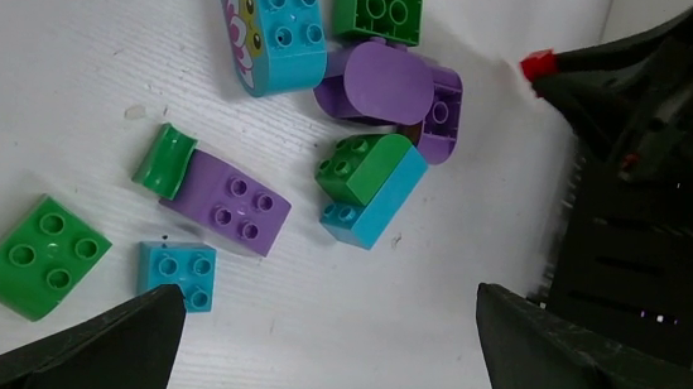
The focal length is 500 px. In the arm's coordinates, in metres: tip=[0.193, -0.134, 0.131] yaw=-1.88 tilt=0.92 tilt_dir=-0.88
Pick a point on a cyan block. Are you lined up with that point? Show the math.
Cyan block: pixel (186, 265)
Spot straight below the gripper: (205, 248)
Gap right in the image ≈ -0.009 m
Gap up in the image ≈ -0.007 m
Image right, in the arm's axes = (cos(yaw), sin(yaw)) = (cos(-1.88), sin(-1.88)) = (-0.304, -0.953)
Image up, in the arm's axes = (-sin(yaw), cos(yaw)) = (0.953, -0.304)
Move = gap right × image right + gap up × image up = -0.009 × (-0.304, -0.953) + (-0.007) × (0.953, -0.304) = (-0.004, 0.011) m
Goal = tip + move = (0.193, -0.134) + (-0.004, 0.011) = (0.189, -0.123) m
Distance to move = √((-0.004)² + 0.011²) = 0.012 m
Lined up (within 0.02 m)? 0.012 < 0.02, so yes
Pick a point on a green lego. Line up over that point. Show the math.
Green lego: pixel (29, 272)
Spot straight below the gripper: (205, 248)
Gap right in the image ≈ -0.072 m
Gap up in the image ≈ -0.002 m
Image right, in the arm's axes = (cos(yaw), sin(yaw)) = (cos(-1.88), sin(-1.88)) = (-0.304, -0.953)
Image up, in the arm's axes = (-sin(yaw), cos(yaw)) = (0.953, -0.304)
Move = gap right × image right + gap up × image up = -0.072 × (-0.304, -0.953) + (-0.002) × (0.953, -0.304) = (0.020, 0.069) m
Goal = tip + move = (0.193, -0.134) + (0.020, 0.069) = (0.213, -0.065) m
Distance to move = √(0.020² + 0.069²) = 0.072 m
Lined up before the move (within 0.02 m)? 0.072 ≥ 0.02, so no
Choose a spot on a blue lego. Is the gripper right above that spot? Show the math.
Blue lego: pixel (273, 18)
Spot straight below the gripper: (205, 248)
Gap right in the image ≈ 0.027 m
Gap up in the image ≈ 0.103 m
Image right, in the arm's axes = (cos(yaw), sin(yaw)) = (cos(-1.88), sin(-1.88)) = (-0.304, -0.953)
Image up, in the arm's axes = (-sin(yaw), cos(yaw)) = (0.953, -0.304)
Move = gap right × image right + gap up × image up = 0.027 × (-0.304, -0.953) + 0.103 × (0.953, -0.304) = (0.090, -0.057) m
Goal = tip + move = (0.193, -0.134) + (0.090, -0.057) = (0.283, -0.191) m
Distance to move = √(0.090² + (-0.057)²) = 0.107 m
Lined up (within 0.02 m)? 0.107 ≥ 0.02, so no
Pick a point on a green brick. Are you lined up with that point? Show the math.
Green brick: pixel (362, 161)
Spot straight below the gripper: (205, 248)
Gap right in the image ≈ 0.083 m
Gap up in the image ≈ 0.041 m
Image right, in the arm's axes = (cos(yaw), sin(yaw)) = (cos(-1.88), sin(-1.88)) = (-0.304, -0.953)
Image up, in the arm's axes = (-sin(yaw), cos(yaw)) = (0.953, -0.304)
Move = gap right × image right + gap up × image up = 0.083 × (-0.304, -0.953) + 0.041 × (0.953, -0.304) = (0.014, -0.092) m
Goal = tip + move = (0.193, -0.134) + (0.014, -0.092) = (0.207, -0.226) m
Distance to move = √(0.014² + (-0.092)²) = 0.093 m
Lined up (within 0.02 m)? 0.093 ≥ 0.02, so no
